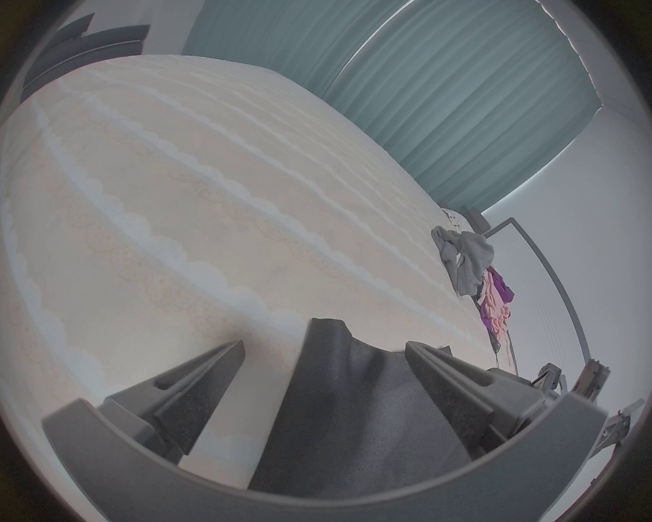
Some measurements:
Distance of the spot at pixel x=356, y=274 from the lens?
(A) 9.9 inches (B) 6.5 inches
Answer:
(B)
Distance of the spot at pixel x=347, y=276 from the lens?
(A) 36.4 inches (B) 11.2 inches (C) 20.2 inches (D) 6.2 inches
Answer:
(D)
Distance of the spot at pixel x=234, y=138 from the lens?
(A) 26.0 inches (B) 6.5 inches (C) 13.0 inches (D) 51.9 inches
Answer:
(B)
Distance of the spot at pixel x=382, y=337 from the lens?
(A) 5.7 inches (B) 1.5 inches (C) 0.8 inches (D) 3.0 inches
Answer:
(A)
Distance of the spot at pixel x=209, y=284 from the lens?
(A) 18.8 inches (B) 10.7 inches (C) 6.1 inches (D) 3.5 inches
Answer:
(D)
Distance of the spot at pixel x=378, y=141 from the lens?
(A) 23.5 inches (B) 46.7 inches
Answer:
(B)
